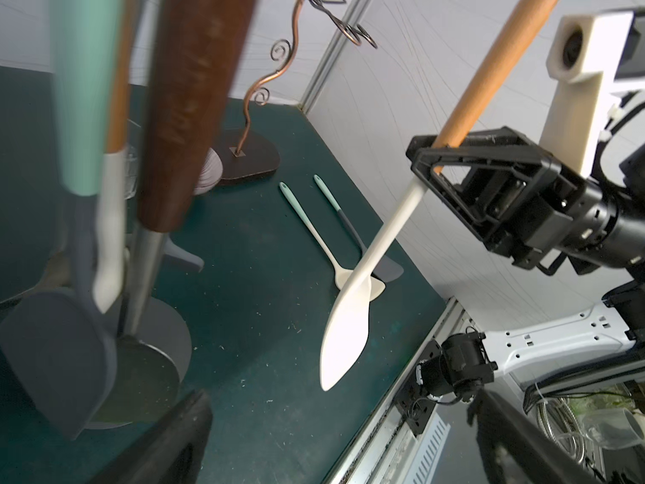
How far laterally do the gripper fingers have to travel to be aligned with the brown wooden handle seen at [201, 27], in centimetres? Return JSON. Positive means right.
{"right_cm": -3.2}
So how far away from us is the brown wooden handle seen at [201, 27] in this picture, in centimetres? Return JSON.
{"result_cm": 6.5}
